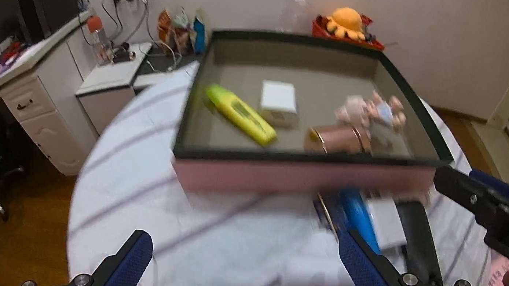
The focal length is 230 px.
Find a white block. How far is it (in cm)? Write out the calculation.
Location: (278, 110)
Edge pixels: (260, 103), (296, 103)
Size in the image = 296 - 260 = 36 px
Actual size: about 4.1 cm
Depth = focal length * actual size / size in the image = 230 * 4.1 / 36 = 26.2 cm
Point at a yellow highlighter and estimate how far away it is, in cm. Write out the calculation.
Location: (225, 100)
Edge pixels: (233, 123), (248, 105)
Size in the image = sqrt((248 - 233)^2 + (123 - 105)^2) = 23 px
Actual size: about 2.7 cm
Depth = focal length * actual size / size in the image = 230 * 2.7 / 23 = 27.0 cm
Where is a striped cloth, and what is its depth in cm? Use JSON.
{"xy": [223, 250], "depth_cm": 17.6}
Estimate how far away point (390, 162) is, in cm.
16.8
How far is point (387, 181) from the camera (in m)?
0.190
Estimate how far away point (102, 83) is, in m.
0.803
